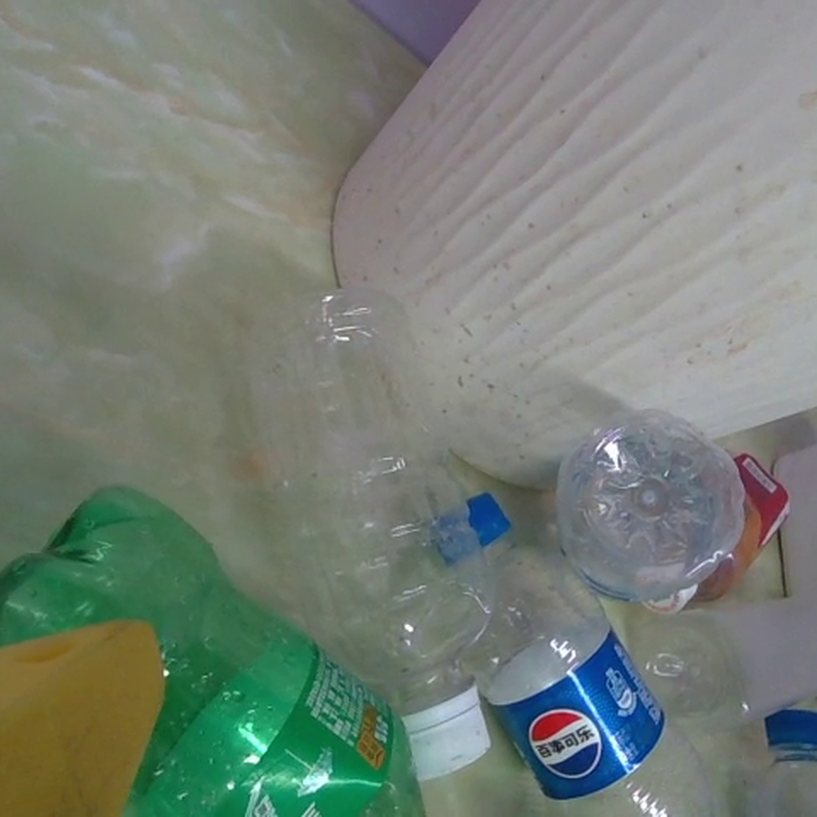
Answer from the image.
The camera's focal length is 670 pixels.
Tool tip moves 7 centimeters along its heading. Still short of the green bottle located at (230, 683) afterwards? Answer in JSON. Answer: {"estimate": false}
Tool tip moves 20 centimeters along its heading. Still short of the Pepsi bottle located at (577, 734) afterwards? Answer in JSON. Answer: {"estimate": false}
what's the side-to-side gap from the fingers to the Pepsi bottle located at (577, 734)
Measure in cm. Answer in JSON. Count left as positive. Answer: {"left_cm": -3.2}
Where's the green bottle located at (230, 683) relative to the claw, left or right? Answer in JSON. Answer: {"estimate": "left"}
